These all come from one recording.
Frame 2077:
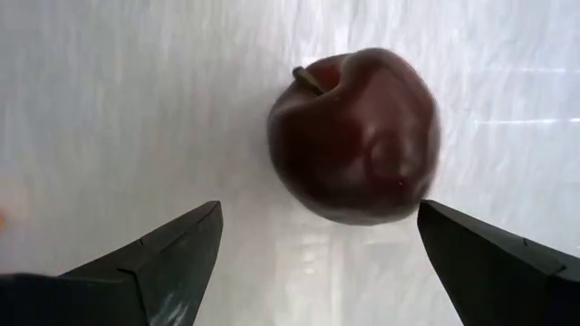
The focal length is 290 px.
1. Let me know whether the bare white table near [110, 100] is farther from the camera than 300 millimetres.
no
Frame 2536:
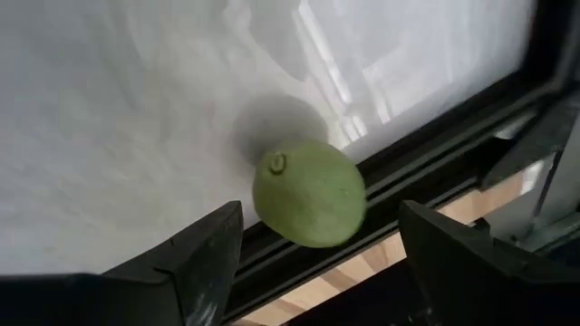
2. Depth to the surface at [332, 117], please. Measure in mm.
roughly 155 millimetres
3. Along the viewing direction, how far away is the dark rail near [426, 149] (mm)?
roughly 186 millimetres
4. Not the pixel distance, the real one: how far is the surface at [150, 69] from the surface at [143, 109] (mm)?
roughly 17 millimetres
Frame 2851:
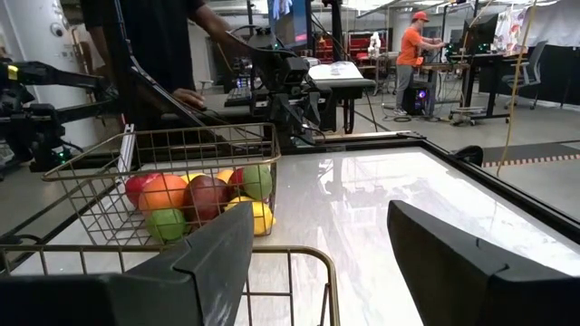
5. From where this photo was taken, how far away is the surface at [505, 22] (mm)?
roughly 3925 millimetres
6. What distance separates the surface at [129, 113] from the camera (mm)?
roughly 698 millimetres
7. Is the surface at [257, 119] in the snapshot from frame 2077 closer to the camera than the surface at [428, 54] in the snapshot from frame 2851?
yes
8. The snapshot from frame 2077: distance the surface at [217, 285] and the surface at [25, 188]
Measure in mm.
roughly 115 millimetres
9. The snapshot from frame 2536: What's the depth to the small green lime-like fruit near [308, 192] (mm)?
roughly 121 millimetres
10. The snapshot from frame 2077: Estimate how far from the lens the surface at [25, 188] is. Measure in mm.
roughly 155 millimetres
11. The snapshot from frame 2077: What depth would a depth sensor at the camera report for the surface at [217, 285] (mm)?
roughly 170 millimetres
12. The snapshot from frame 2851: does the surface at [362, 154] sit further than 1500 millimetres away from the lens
no
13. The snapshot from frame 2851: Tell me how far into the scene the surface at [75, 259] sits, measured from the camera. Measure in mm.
roughly 389 millimetres
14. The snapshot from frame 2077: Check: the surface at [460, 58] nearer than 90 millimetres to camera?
no
